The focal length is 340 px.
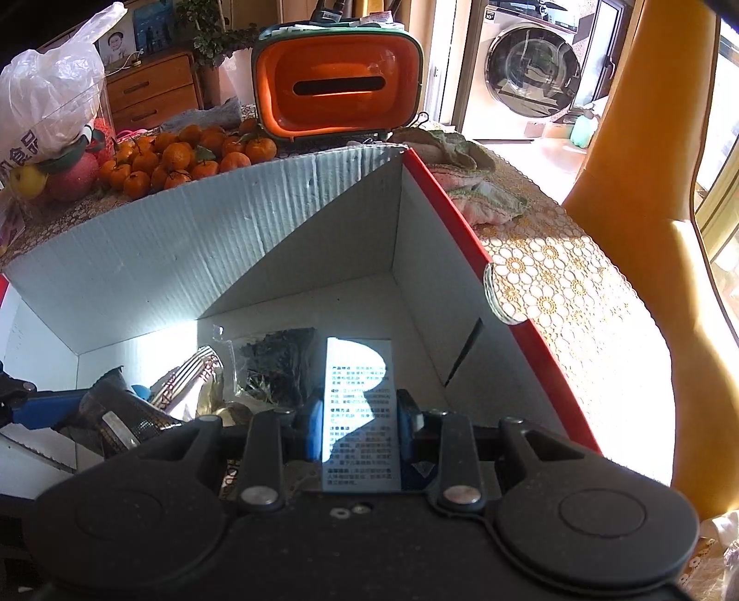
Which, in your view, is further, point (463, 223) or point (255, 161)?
point (255, 161)

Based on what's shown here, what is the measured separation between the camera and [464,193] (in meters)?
0.289

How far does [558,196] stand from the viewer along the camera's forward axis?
4.369 ft

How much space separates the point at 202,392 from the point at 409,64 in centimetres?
37.3

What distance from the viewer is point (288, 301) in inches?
9.62

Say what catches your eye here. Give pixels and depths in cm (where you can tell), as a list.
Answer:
- white plastic bag (46, 93)
- lace tablecloth (554, 278)
- small white carton (358, 407): 12.6 cm
- box (208, 259): 19.7 cm
- crumpled cloth (471, 176): 28.7 cm

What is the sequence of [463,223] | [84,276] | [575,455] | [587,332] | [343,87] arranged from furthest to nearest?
[343,87]
[587,332]
[84,276]
[463,223]
[575,455]

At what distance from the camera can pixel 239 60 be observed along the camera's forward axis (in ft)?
3.542

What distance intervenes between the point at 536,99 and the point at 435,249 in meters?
1.773

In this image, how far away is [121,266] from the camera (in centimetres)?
17.4

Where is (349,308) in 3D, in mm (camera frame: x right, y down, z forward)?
(-9, -5, 243)

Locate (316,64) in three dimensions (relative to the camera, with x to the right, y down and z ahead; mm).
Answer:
(-48, -262, 289)

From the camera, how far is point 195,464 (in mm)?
62

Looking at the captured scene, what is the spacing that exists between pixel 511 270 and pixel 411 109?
0.229 metres

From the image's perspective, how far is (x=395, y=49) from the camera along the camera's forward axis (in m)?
0.289

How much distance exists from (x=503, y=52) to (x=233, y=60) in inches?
44.98

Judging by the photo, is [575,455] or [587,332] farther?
[587,332]

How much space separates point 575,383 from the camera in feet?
0.707
